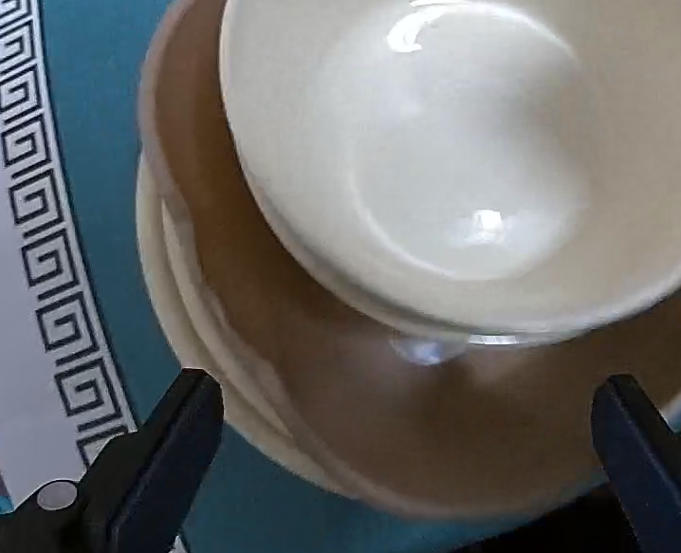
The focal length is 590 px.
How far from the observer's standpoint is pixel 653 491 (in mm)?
78

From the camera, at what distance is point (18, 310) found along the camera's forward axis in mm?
190

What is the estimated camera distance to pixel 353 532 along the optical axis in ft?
0.597

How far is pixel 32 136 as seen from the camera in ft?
0.671

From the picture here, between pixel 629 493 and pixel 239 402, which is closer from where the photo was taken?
pixel 629 493

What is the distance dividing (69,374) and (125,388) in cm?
2.2

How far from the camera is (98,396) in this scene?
0.188m

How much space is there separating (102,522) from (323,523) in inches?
4.86

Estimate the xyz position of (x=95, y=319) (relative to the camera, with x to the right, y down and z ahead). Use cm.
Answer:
(-8.7, 1.5, 19.3)

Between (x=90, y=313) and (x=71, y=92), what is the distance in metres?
0.090

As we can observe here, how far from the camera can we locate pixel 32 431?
0.182 meters

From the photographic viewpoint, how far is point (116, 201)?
0.664 feet

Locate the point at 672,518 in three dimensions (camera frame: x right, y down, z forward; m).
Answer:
(0.048, 0.036, 0.070)

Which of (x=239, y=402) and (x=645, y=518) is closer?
(x=645, y=518)

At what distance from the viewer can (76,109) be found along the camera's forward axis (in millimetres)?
208

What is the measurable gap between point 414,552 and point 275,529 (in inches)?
1.90

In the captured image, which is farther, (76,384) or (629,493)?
(76,384)

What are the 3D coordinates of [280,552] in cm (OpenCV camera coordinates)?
(-2.2, 9.2, 17.8)

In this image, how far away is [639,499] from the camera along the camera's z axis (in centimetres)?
8.3

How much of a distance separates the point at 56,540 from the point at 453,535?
5.96 inches
